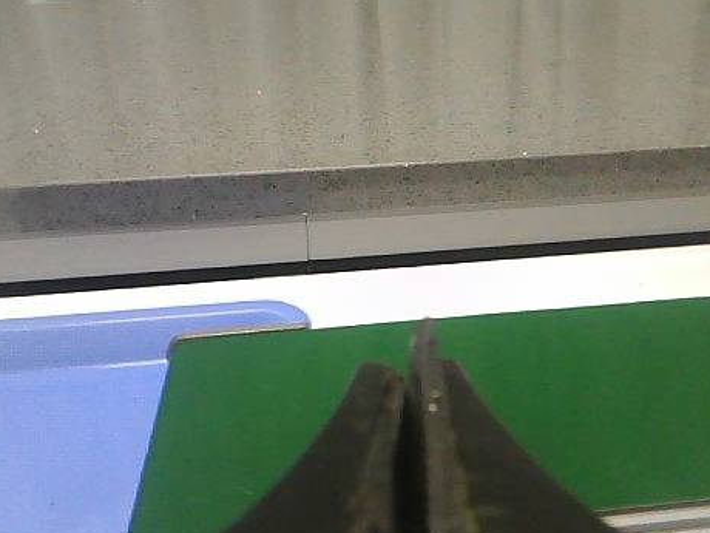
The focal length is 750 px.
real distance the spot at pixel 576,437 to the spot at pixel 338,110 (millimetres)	419
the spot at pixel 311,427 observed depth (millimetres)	379
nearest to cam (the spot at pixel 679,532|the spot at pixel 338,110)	spot at pixel 679,532
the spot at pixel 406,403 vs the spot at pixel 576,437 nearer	spot at pixel 406,403
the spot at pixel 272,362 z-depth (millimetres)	423
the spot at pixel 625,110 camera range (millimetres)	660
